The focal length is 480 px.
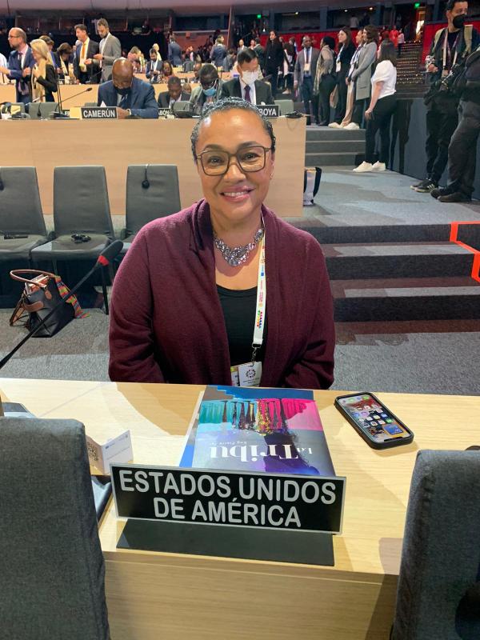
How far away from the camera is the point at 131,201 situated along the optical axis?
3.62 meters

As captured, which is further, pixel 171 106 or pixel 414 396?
pixel 171 106

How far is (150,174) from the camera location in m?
3.59

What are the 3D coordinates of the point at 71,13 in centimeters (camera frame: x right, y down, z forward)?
(-519, -945, 1491)

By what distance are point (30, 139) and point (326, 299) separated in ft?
12.1

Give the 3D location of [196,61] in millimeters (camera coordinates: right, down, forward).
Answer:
(-950, -5638, 10547)

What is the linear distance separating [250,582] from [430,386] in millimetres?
2109

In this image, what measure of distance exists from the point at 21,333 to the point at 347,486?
9.56 ft

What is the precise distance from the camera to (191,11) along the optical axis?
15.2m

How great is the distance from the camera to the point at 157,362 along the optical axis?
140cm

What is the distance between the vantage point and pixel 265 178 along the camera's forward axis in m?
1.19

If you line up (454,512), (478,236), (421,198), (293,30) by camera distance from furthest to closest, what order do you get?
(293,30), (421,198), (478,236), (454,512)

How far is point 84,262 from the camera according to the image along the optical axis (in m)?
3.79

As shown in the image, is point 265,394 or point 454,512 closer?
point 454,512

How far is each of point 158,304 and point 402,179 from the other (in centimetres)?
518

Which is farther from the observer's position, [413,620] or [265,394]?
[265,394]

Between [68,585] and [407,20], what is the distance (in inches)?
621

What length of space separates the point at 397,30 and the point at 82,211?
460 inches

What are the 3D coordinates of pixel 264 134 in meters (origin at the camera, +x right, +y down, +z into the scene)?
(0.06, -0.45, 1.17)

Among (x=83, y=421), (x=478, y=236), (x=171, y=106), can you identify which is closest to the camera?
(x=83, y=421)

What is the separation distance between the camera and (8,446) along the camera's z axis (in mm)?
548

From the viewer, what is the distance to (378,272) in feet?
12.0

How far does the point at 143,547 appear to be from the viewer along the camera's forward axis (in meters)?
0.73
